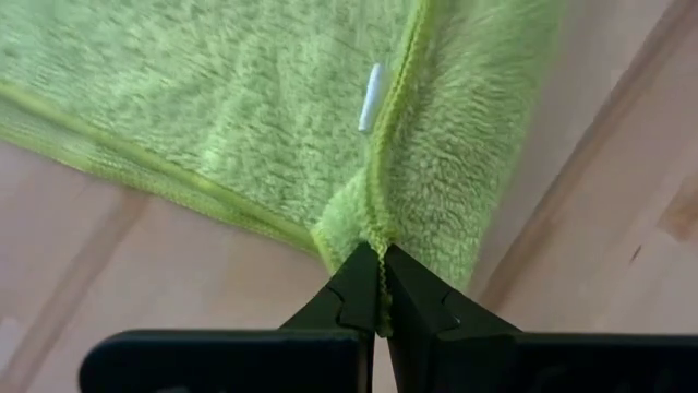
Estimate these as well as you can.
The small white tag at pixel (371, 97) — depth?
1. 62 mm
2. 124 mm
2. 124 mm
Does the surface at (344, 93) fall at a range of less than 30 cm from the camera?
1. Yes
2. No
1. Yes
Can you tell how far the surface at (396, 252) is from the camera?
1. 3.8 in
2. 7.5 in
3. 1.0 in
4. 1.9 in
1. 3.8 in
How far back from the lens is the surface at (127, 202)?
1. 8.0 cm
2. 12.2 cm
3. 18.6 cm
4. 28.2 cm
2. 12.2 cm
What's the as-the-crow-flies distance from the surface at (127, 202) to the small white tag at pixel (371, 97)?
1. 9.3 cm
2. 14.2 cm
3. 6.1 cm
1. 9.3 cm
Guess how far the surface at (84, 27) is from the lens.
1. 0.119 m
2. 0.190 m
1. 0.119 m
